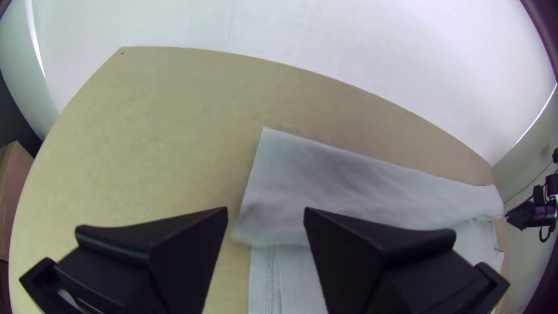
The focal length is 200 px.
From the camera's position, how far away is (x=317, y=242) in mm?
84

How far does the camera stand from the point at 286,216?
0.551ft

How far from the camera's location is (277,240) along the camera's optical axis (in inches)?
6.11

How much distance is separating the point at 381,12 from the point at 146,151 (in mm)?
368

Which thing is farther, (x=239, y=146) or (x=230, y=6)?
(x=230, y=6)

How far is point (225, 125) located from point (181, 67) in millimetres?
131

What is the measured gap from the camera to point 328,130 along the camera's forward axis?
0.24 m

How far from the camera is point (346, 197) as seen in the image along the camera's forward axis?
189 mm

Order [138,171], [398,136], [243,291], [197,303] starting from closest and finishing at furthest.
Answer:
[197,303], [243,291], [138,171], [398,136]

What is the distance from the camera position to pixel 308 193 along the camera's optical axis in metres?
0.18

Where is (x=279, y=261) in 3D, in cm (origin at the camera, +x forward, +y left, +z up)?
(14.6, -1.0, -8.2)

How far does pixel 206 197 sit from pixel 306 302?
122mm

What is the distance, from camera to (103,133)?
168 mm

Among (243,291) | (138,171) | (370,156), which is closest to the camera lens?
(243,291)

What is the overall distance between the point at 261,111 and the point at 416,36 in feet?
1.01

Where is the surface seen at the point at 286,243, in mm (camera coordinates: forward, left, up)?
(155, -17, -69)

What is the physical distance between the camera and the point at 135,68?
231 mm

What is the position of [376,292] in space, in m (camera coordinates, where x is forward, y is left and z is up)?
(0.039, -0.030, -0.036)

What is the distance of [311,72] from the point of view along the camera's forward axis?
0.30m

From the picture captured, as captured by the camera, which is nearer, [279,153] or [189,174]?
[189,174]

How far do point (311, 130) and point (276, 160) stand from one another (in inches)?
2.54

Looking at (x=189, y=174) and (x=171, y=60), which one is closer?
(x=189, y=174)

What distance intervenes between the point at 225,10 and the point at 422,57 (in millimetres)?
354
